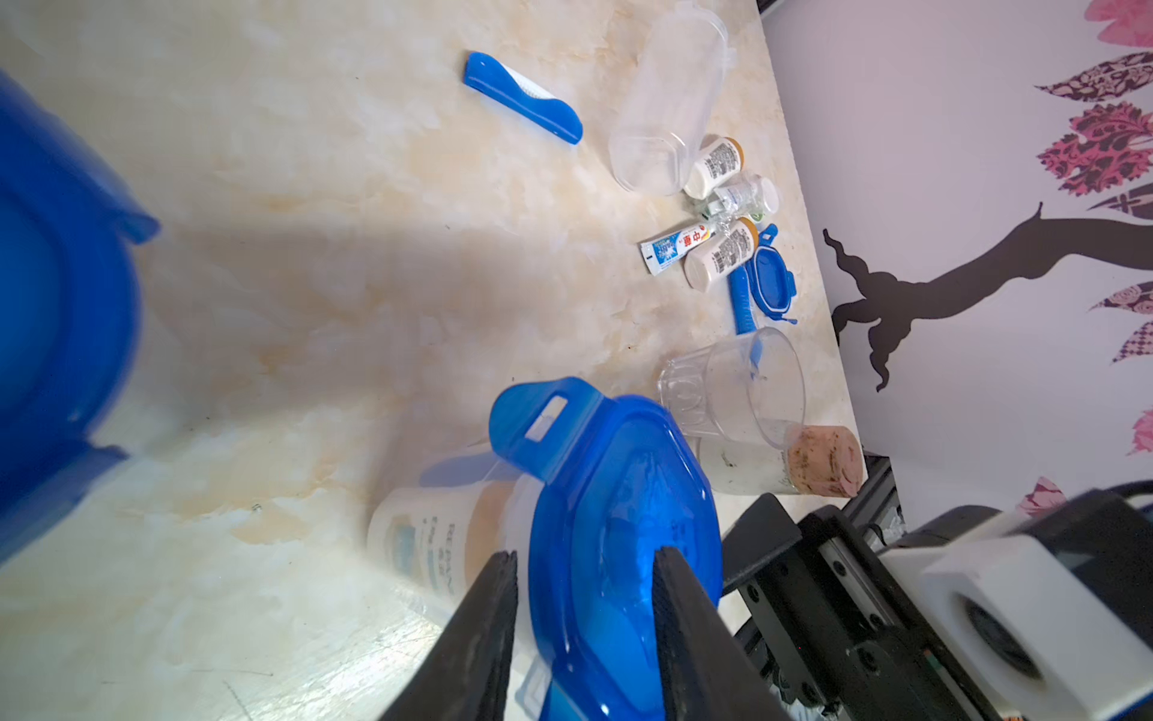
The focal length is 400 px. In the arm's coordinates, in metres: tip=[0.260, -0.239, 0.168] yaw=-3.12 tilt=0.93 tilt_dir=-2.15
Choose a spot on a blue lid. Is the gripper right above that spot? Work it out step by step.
Blue lid: at (626, 497)
Spot straight below the gripper: (569, 568)
Gap right in the picture ≈ 0.025 m
Gap up in the picture ≈ 0.014 m
Picture right, in the arm's axes = (cos(yaw), sin(yaw)) = (cos(-3.12), sin(-3.12)) = (-1.000, -0.022)
Picture up, in the arm's axes = (-sin(yaw), cos(yaw)) = (0.022, -1.000)
Move = gap right × picture right + gap up × picture up = 0.025 × (-1.000, -0.022) + 0.014 × (0.022, -1.000) = (-0.025, -0.015) m
Goal = tip + move = (0.260, -0.239) + (-0.025, -0.015) = (0.235, -0.254) m
Distance to move = √((-0.025)² + (-0.015)²) = 0.029 m
Lined up (within 0.02 m)? 0.029 ≥ 0.02, so no
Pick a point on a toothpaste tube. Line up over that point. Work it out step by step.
Toothpaste tube: at (670, 246)
Spot straight below the gripper: (569, 568)
Gap right in the picture ≈ 0.210 m
Gap up in the picture ≈ 0.203 m
Picture right, in the arm's axes = (cos(yaw), sin(yaw)) = (cos(-3.12), sin(-3.12)) = (-1.000, -0.022)
Picture up, in the arm's axes = (-sin(yaw), cos(yaw)) = (0.022, -1.000)
Move = gap right × picture right + gap up × picture up = 0.210 × (-1.000, -0.022) + 0.203 × (0.022, -1.000) = (-0.206, -0.208) m
Goal = tip + move = (0.260, -0.239) + (-0.206, -0.208) = (0.054, -0.447) m
Distance to move = √((-0.206)² + (-0.208)²) = 0.293 m
Lined up before moving (within 0.02 m)? 0.293 ≥ 0.02, so no
